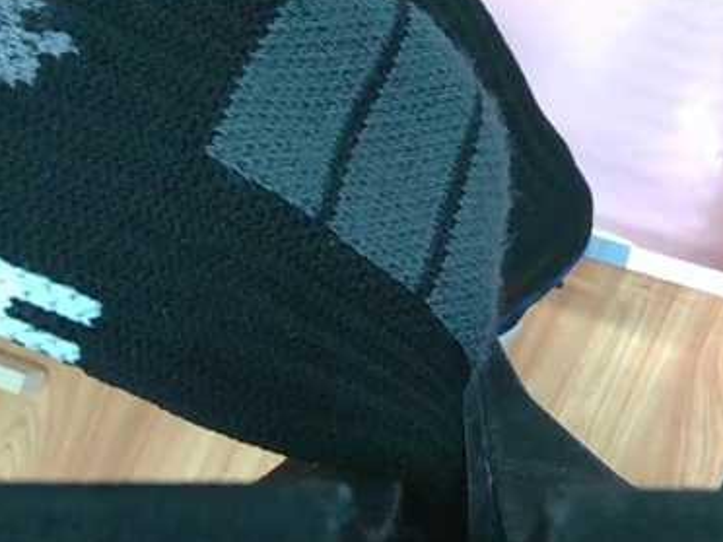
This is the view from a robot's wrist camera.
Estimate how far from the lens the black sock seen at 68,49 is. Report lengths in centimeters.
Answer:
about 7.6 centimeters
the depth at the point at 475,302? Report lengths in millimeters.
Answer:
about 98 millimeters
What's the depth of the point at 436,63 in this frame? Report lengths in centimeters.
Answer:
about 9.6 centimeters
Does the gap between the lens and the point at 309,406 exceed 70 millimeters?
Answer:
yes
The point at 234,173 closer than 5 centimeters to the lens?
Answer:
no
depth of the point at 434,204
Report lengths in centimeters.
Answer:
about 9.3 centimeters
